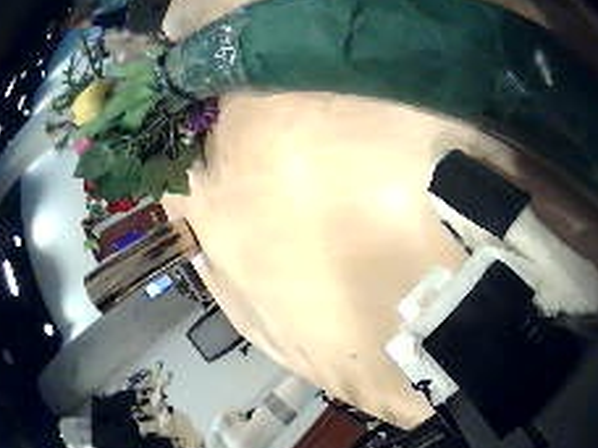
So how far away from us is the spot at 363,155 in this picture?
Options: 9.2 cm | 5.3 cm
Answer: 9.2 cm
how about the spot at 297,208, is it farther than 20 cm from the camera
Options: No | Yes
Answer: No
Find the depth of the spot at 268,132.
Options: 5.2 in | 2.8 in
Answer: 5.2 in
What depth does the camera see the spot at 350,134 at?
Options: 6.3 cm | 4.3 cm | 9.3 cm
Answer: 9.3 cm
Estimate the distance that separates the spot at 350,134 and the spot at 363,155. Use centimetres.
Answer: 1.2 cm
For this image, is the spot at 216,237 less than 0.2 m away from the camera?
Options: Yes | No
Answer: No
